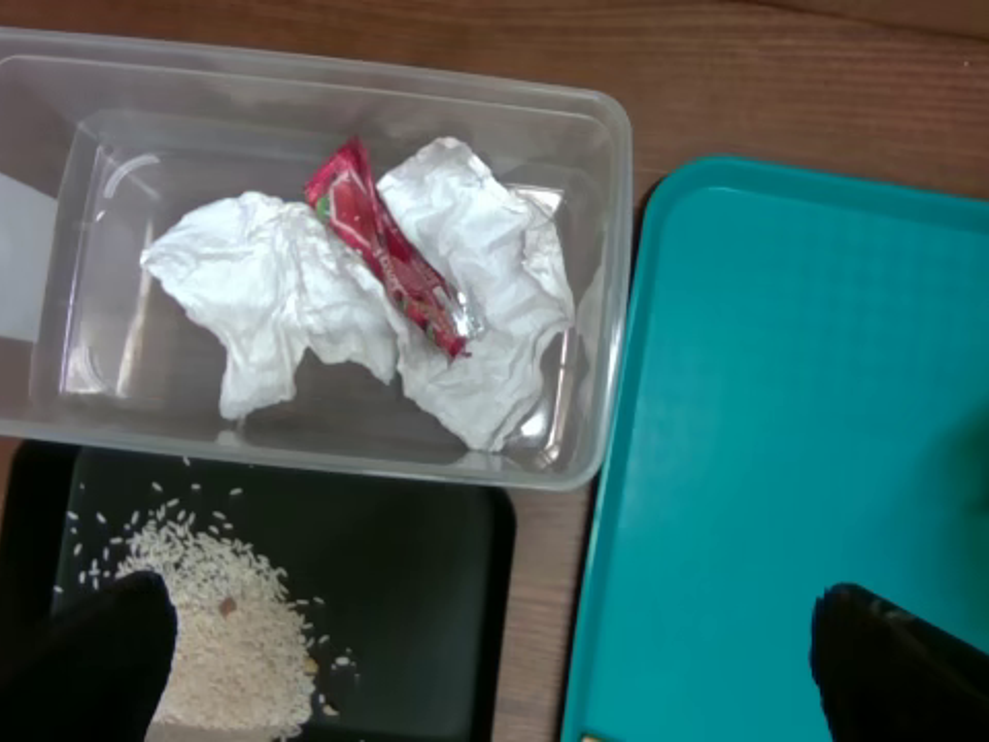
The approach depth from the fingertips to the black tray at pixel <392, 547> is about 9.3 in.
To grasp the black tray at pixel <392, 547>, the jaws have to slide left.
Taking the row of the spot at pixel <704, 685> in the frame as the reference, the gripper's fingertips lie above it.
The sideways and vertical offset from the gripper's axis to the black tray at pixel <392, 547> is 2.4 in left and 7.5 in down.
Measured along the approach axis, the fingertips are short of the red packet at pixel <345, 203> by 11.6 in.
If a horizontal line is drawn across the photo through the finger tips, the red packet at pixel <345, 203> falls above it.
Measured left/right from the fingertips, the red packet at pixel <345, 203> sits 3.2 in left.
